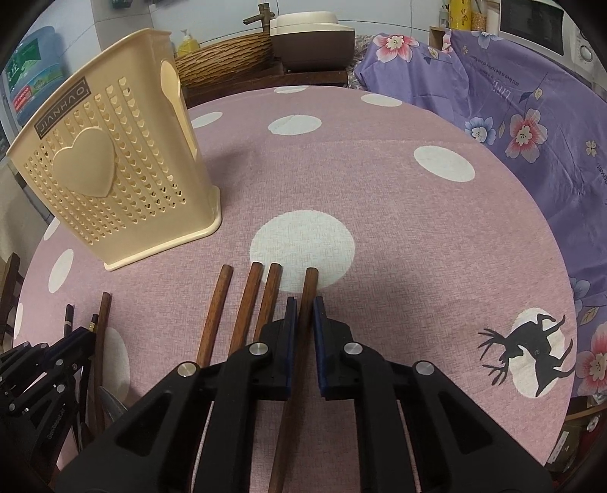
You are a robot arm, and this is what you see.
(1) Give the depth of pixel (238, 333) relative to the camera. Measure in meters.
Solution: It's roughly 0.12m from the lens.
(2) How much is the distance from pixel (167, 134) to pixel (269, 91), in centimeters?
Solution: I'd say 39cm.
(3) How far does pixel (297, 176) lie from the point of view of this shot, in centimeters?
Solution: 21cm from the camera.
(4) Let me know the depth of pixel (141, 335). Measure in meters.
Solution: Its depth is about 0.13m.
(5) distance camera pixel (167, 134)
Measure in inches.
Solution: 4in from the camera.
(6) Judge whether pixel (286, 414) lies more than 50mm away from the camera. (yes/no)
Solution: yes
